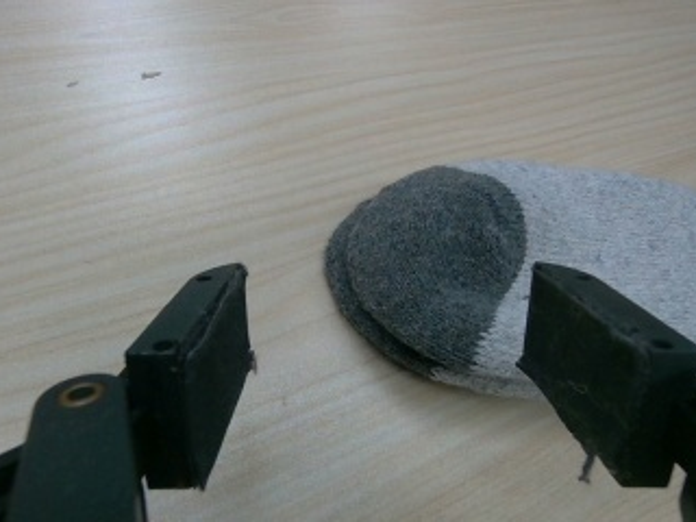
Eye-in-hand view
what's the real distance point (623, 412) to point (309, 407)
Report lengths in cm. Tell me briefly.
Close to 9.4 cm.
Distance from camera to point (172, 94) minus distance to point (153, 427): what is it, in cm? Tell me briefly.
Just about 14.4 cm.
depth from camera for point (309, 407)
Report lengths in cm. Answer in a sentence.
Point (309, 407) sits about 14.5 cm away.
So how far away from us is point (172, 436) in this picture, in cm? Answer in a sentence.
I'd say 6.9 cm.
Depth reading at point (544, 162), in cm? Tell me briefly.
Roughly 22.6 cm from the viewpoint.
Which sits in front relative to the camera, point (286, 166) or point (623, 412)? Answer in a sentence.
That would be point (623, 412).
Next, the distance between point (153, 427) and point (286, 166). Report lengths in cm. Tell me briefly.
Just about 14.5 cm.
